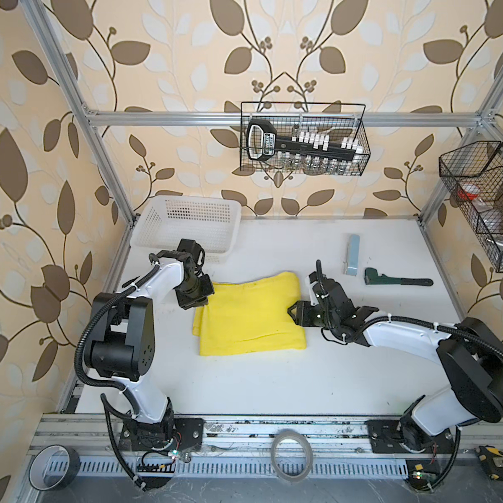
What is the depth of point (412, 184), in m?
1.13
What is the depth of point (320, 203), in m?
1.22
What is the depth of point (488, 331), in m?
0.48
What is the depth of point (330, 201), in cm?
121.4
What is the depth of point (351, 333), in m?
0.66
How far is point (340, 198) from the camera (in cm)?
119.0
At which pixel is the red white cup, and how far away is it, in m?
(470, 191), 0.822 m
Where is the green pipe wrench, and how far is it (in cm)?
(372, 276), 104.5 cm
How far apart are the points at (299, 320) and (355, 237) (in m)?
0.45
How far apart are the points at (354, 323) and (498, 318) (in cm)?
54.1
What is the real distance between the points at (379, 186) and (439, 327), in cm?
75.3
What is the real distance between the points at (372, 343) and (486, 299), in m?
0.57
